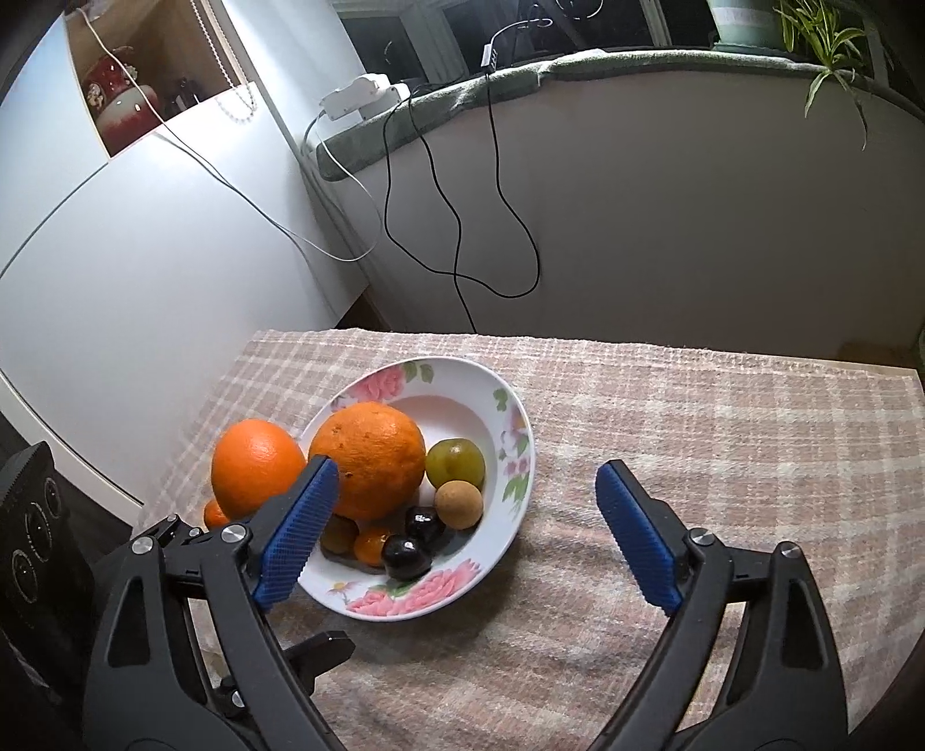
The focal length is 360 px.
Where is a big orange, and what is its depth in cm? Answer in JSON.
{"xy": [258, 460], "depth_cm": 16.6}
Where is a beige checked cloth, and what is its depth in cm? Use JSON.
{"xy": [762, 452], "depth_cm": 14.9}
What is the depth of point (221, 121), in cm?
38.5
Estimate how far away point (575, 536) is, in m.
0.168
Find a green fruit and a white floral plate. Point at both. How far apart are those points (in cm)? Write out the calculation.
Green fruit: at (454, 457), depth ≈ 19.0 cm
White floral plate: at (454, 397), depth ≈ 23.7 cm
Gap across the image ≈ 2.9 cm
Depth gap = 23.7 - 19.0 = 4.7 cm
Distance = √(gap across the image² + depth gap²) = √(2.9² + 4.7²) = 5.5 cm
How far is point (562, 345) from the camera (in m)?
0.265
